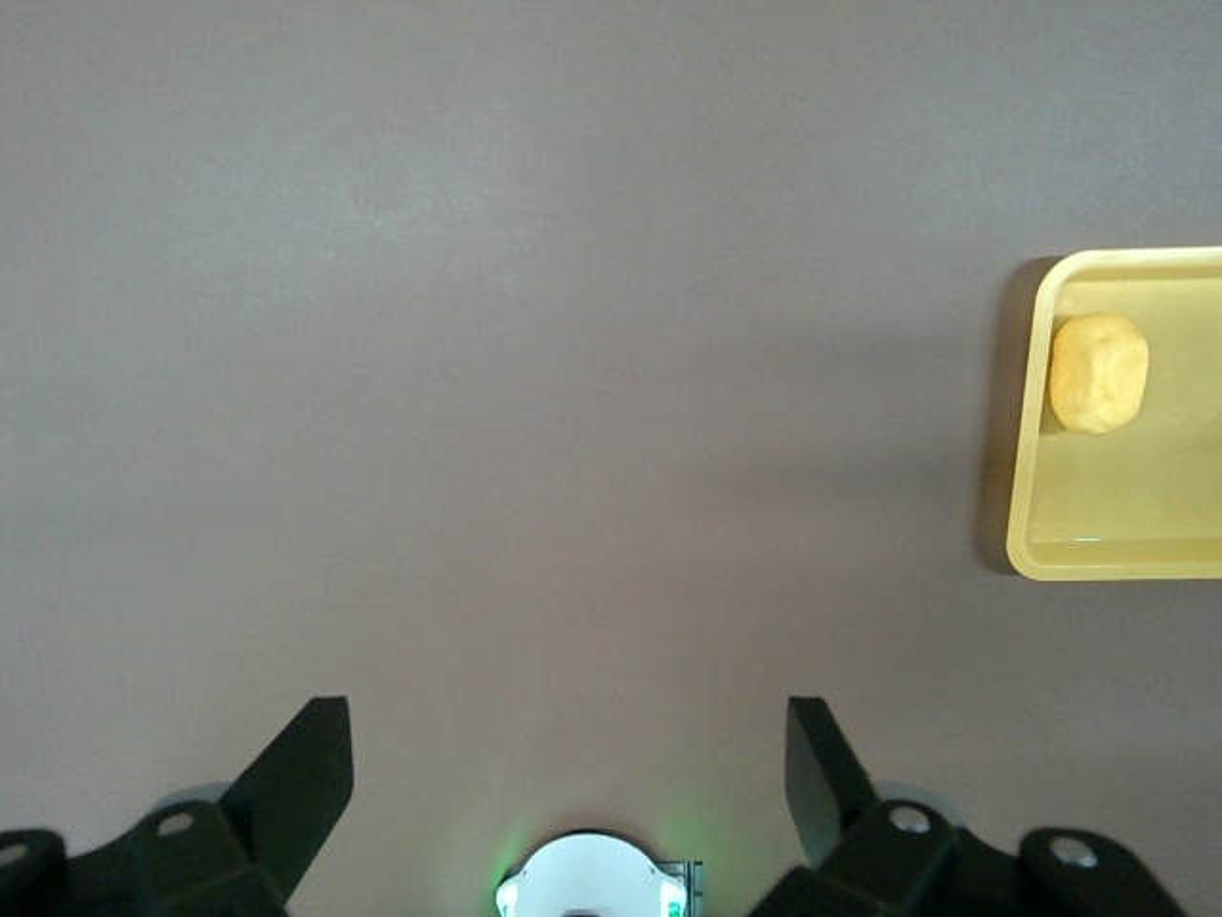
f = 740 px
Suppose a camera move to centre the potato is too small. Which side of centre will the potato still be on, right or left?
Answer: right
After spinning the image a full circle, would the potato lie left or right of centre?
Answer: right
